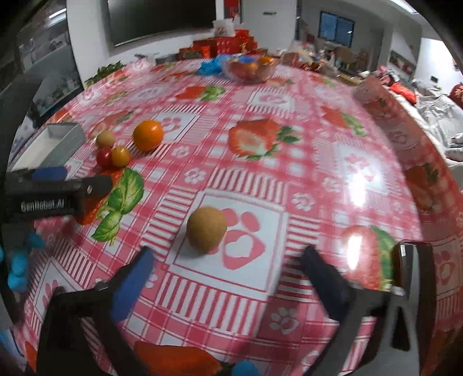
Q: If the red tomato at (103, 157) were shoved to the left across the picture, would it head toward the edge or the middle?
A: The edge
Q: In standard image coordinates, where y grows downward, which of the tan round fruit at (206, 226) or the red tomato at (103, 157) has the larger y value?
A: The tan round fruit
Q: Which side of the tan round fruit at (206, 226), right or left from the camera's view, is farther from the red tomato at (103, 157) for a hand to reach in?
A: Right
